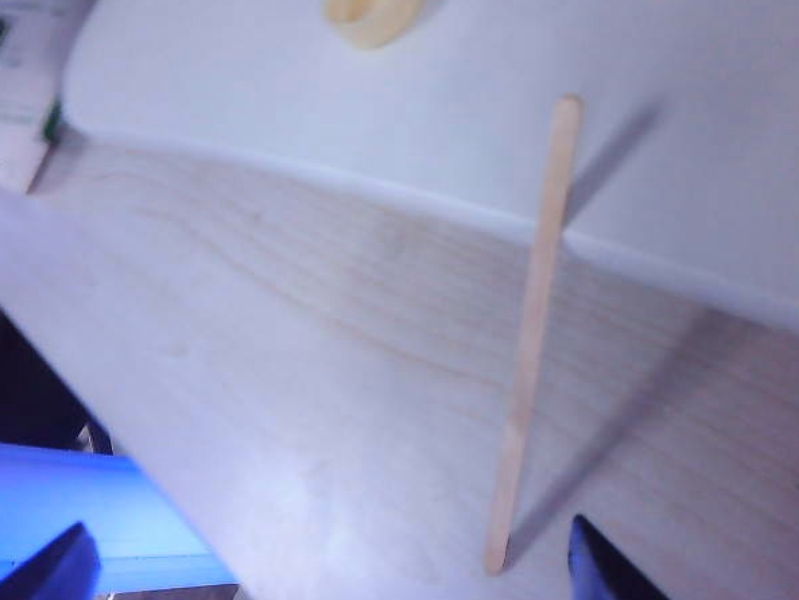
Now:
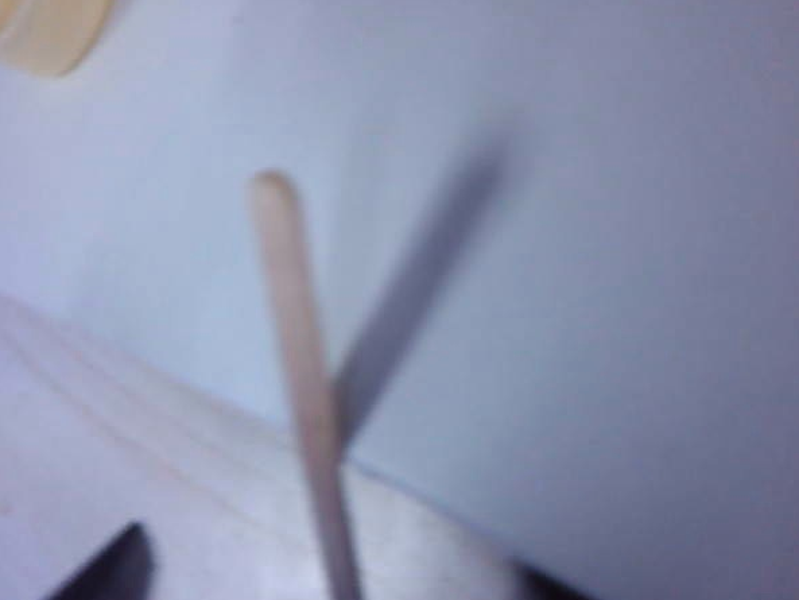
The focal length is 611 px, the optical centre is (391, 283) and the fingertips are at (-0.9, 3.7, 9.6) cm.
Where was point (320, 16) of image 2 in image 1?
[554, 38]
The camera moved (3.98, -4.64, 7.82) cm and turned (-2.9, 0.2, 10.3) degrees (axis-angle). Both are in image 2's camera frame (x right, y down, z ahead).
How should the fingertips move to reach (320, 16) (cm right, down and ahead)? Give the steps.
Match in image 1: (554, 38)
Lens distortion: small
Without the rotation = (554, 38) rotated by (2.9, -0.2, -10.3) degrees = (505, -24)
Parallax in x = 505 − 320 = 185 px
Pixels from centre = 505 − 391 = 114 px
Depth = (focal length × move right − pixels from centre × move ahead) ÷ parallax = (611 × 3.98 − 114 × 7.82) ÷ 185 = (2431.78 − 891.48) ÷ 185 = 1540.3 ÷ 185 = 8.3 cm
Right of the camera = (x − centre x) × depth ÷ focal length = (320 − 391) × 8.3 ÷ 611 = -1.0 cm
Down from the camera = (y − centre y) × depth ÷ focal length = (16 − 283) × 8.3 ÷ 611 = -3.6 cm
Offset = (right, down, depth) − fingertips = (-1.0, -3.6, 8.3) − (-0.9, 3.7, 9.6) = (-0.1, -7.3, -1.3) cm
Between the fingers? no
